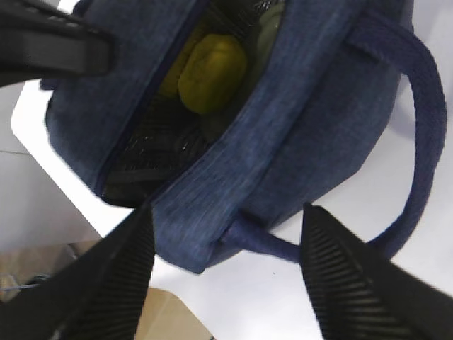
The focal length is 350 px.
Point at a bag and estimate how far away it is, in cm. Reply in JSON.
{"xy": [302, 127], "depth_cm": 17.1}
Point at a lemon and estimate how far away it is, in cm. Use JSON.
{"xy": [213, 74], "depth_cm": 27.6}
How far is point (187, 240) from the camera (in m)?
0.180
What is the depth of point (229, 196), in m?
0.169
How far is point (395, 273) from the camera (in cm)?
7.8
